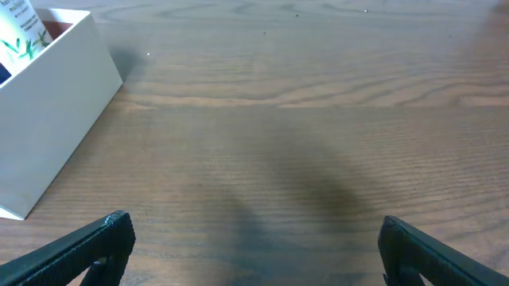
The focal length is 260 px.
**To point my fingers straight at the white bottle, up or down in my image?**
Up

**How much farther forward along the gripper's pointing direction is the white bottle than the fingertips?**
18.6 centimeters

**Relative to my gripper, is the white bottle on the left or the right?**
Left

